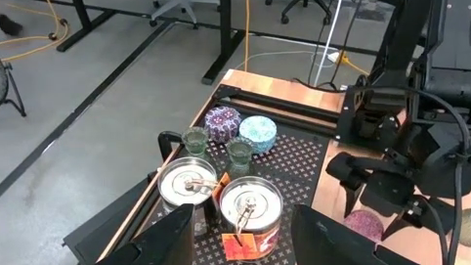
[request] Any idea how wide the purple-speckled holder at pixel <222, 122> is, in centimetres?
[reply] 6.0 centimetres.
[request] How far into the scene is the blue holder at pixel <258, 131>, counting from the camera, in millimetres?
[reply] 525 millimetres.
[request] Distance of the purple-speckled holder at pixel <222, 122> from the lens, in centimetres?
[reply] 54.1 centimetres.
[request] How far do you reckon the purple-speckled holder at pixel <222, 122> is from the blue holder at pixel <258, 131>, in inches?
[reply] 2.5 inches.
